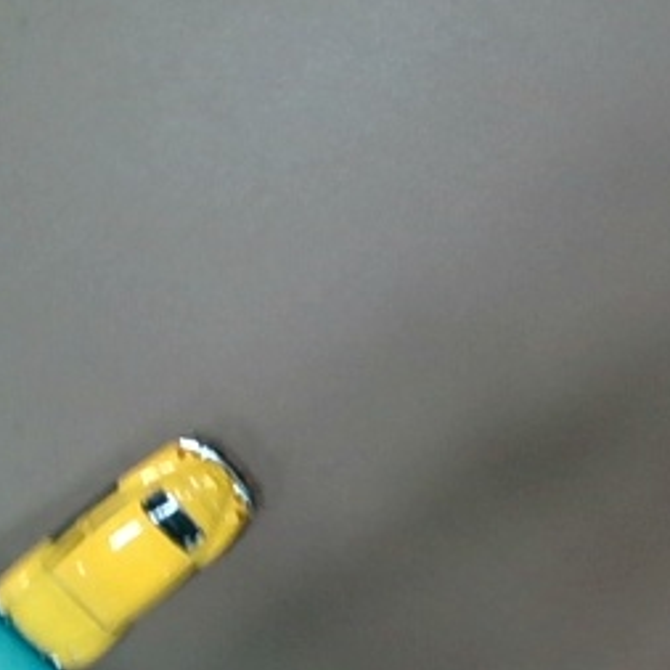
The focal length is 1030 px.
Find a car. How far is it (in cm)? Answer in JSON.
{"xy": [123, 549], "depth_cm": 38.5}
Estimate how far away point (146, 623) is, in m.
0.427
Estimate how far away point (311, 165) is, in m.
0.381
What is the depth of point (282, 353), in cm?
40.0
